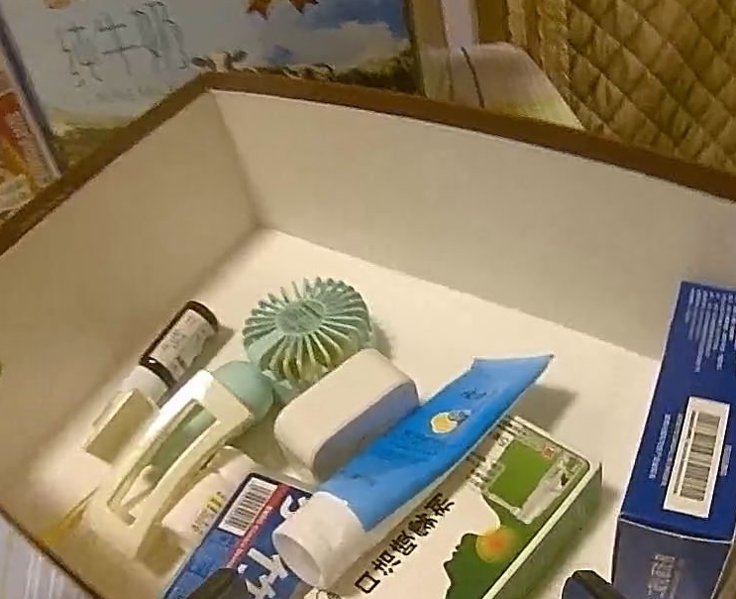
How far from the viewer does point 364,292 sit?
41.8cm

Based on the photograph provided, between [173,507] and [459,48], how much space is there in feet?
1.57

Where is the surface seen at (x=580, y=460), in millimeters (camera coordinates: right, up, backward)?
(84, -62, -279)

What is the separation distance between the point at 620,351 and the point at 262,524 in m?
0.19

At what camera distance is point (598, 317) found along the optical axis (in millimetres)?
351

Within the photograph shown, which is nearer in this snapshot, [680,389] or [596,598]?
[596,598]

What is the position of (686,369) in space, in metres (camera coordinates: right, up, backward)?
(0.118, -0.024, -0.258)

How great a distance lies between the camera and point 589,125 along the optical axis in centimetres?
60.0

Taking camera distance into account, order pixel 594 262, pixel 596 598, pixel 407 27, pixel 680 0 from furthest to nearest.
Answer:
pixel 680 0, pixel 407 27, pixel 594 262, pixel 596 598

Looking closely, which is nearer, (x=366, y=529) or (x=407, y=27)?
(x=366, y=529)

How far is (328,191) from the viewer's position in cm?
41.4

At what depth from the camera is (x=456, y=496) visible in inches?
10.93

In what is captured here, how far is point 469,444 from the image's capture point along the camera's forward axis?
280 mm

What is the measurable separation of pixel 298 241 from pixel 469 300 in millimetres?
122

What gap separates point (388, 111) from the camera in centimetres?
34.9

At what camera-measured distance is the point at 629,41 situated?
0.56 m

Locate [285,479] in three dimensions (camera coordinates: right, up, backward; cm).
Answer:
(-3.4, -7.4, -30.0)

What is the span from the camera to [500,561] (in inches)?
9.97

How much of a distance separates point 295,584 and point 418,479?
0.199 ft

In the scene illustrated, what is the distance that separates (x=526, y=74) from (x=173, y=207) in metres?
0.32

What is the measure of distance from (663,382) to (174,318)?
28.4cm

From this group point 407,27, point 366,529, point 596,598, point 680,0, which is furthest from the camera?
point 680,0

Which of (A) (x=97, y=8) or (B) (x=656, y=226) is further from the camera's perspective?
(A) (x=97, y=8)
